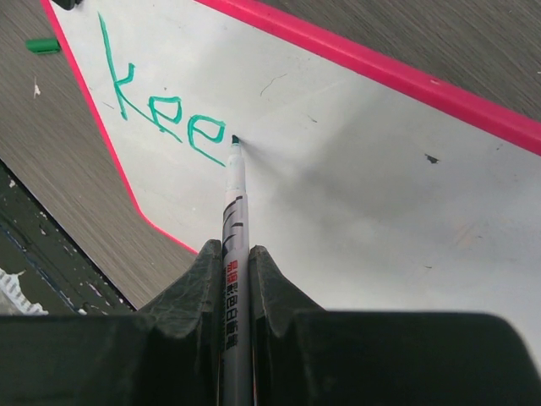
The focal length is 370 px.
point column 325, row 55 depth from viewpoint = 5 inches
measured depth of point column 220, row 194 = 9 inches
depth of point column 161, row 299 = 3 inches
point column 498, row 249 vs point column 419, row 29 nearer camera = point column 498, row 249
which nearer point column 352, row 201 vs point column 229, row 203 = point column 229, row 203
